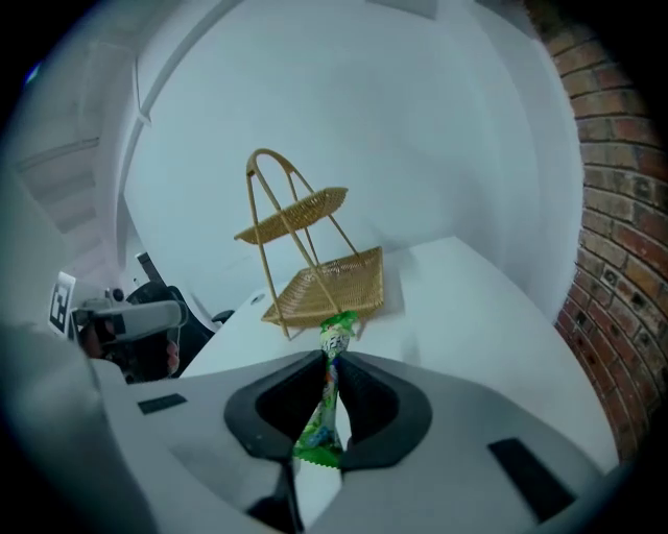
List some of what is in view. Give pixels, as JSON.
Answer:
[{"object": "green packet", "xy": [317, 433]}, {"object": "basket", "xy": [328, 287]}]

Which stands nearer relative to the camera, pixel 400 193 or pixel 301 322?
pixel 301 322

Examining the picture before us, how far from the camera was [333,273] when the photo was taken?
44.4 cm

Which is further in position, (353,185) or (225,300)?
(225,300)

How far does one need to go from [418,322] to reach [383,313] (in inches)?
2.57

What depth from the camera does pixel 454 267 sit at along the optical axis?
0.292m

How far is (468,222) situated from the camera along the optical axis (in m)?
0.399

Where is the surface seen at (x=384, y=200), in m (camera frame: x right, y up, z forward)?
(0.154, 0.220, 0.446)

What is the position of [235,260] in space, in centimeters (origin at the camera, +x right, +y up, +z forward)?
(-48.6, 6.0, 70.0)

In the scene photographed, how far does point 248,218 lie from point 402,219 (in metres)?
0.573

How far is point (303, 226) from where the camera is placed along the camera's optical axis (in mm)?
230

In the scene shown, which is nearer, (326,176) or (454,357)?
(454,357)

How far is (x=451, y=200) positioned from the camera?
38.8 cm

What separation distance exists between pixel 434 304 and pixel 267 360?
0.329m

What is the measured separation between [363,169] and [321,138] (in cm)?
16.1

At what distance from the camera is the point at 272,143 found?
1.372 ft

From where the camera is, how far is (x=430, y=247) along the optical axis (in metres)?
0.404

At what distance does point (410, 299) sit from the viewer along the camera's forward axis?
10.79 inches
